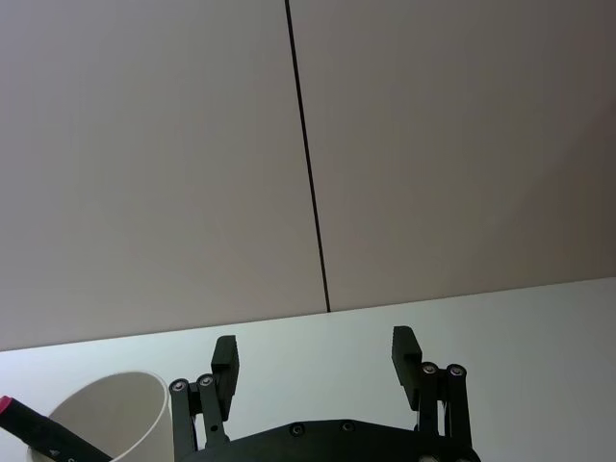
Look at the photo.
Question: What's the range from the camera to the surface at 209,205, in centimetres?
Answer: About 47.1 centimetres.

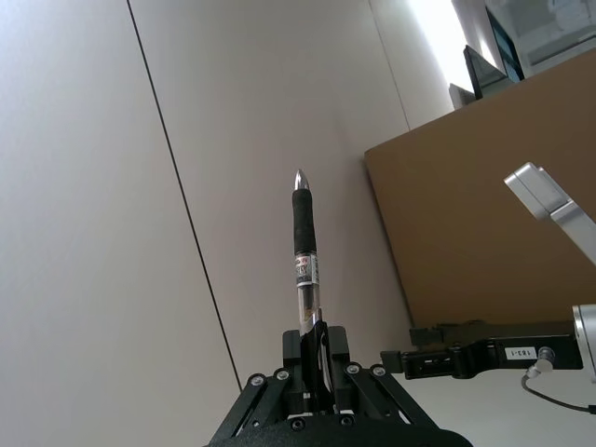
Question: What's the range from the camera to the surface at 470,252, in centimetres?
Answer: About 86.3 centimetres.

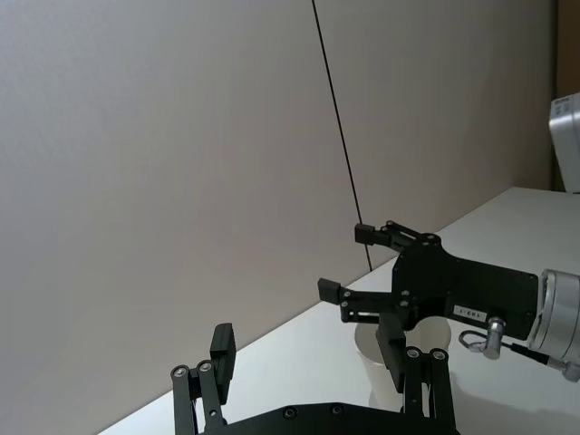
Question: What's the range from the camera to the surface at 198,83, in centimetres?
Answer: About 44.7 centimetres.

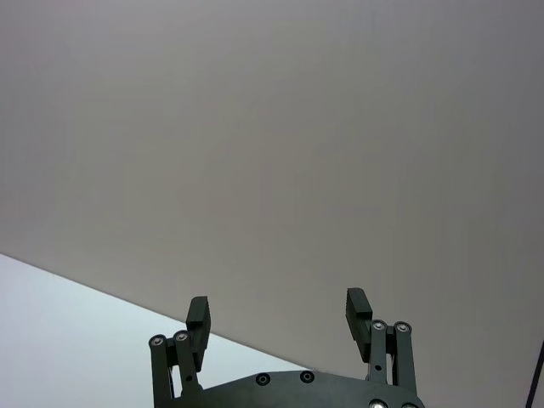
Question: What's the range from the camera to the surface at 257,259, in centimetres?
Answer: About 44.9 centimetres.

